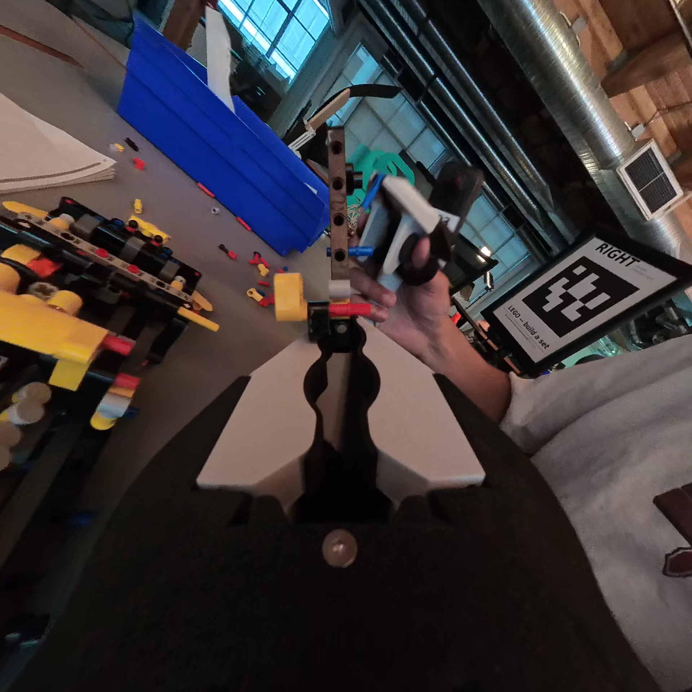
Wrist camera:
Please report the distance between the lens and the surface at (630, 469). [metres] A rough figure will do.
0.24
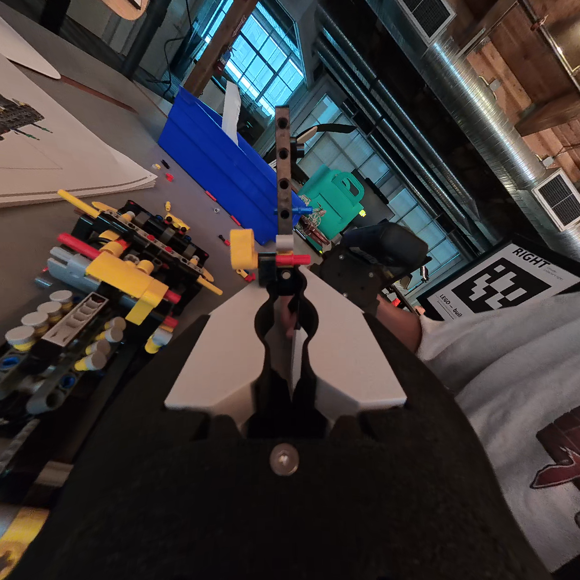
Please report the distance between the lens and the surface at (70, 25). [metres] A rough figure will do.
2.77
